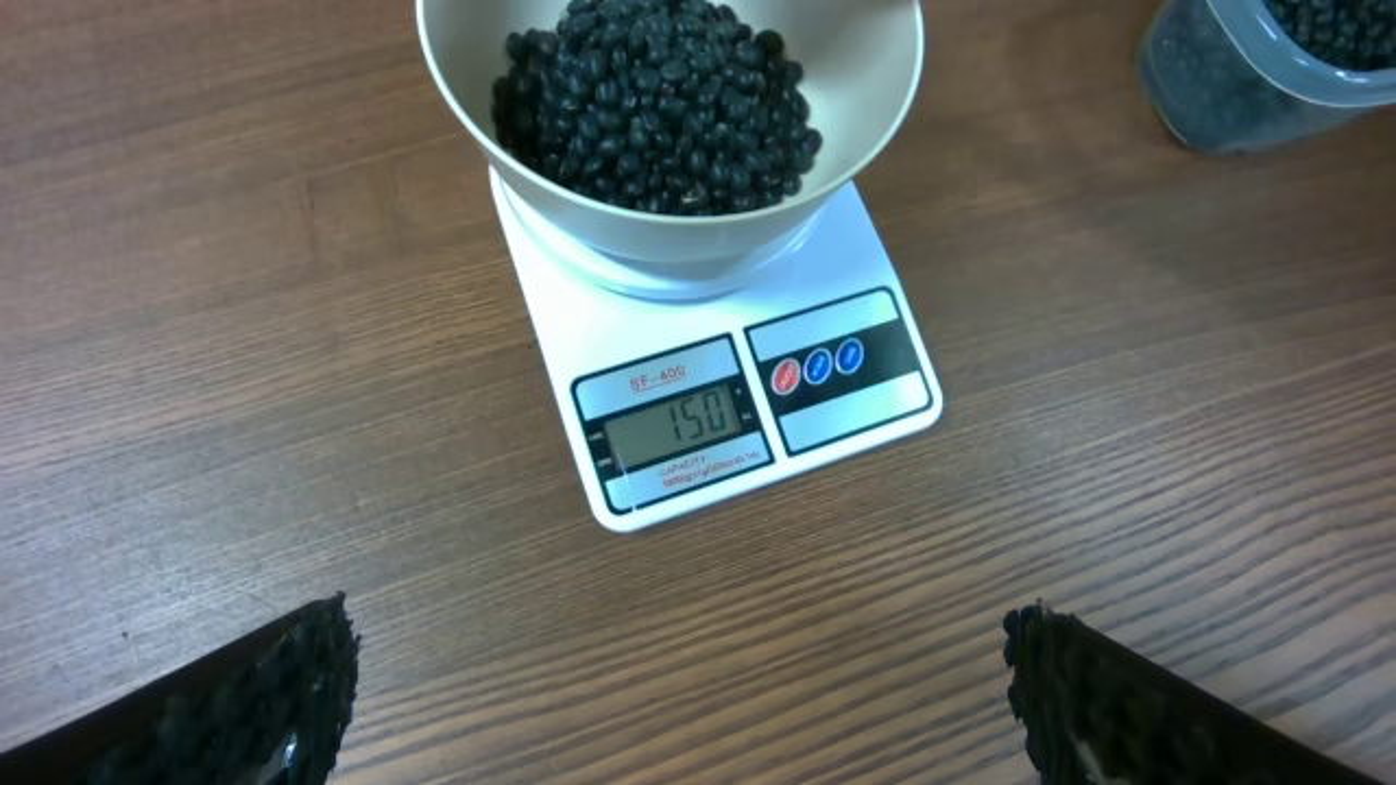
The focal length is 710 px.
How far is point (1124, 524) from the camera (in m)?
0.31
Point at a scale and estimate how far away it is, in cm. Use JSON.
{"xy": [738, 371], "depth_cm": 28.6}
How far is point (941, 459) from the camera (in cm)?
30.6
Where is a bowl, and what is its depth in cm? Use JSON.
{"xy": [856, 40], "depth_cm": 27.5}
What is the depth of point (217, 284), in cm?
29.4
